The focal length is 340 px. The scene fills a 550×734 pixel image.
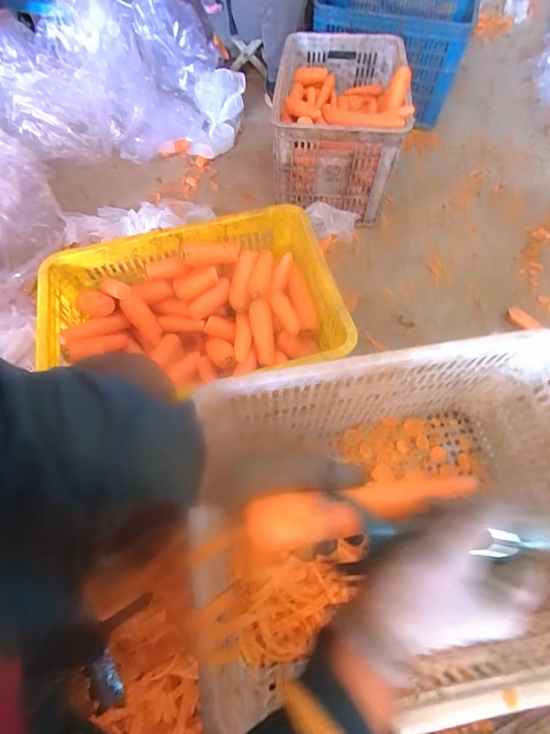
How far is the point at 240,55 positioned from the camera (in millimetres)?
1514

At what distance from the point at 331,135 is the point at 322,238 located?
0.274 m

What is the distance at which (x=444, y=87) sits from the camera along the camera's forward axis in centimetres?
131.7

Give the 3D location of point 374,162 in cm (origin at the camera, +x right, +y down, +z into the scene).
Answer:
(27.8, -56.7, 97.6)

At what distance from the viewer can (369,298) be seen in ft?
3.271

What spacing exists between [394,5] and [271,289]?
1.475 meters

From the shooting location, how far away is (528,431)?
65.5cm

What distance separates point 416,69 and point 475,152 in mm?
370

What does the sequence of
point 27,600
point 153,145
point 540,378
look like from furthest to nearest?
point 153,145
point 540,378
point 27,600

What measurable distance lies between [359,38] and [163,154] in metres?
0.773

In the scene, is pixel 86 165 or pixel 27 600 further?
pixel 86 165

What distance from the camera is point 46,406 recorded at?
0.270m

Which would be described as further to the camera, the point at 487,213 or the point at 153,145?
the point at 153,145

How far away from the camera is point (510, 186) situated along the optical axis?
49.82 inches

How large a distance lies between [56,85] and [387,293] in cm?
147.1

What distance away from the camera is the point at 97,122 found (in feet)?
4.470

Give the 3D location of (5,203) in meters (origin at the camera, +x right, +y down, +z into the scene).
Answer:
(-0.828, -0.500, 1.061)

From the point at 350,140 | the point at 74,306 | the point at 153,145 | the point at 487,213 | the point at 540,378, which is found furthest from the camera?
the point at 153,145

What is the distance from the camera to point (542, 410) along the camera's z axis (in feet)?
2.032

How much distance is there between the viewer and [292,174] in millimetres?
1022

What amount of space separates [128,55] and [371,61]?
92.7 cm

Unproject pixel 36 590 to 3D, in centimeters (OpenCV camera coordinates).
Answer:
(-19.6, 18.3, 27.7)

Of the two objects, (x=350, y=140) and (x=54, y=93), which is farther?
(x=54, y=93)
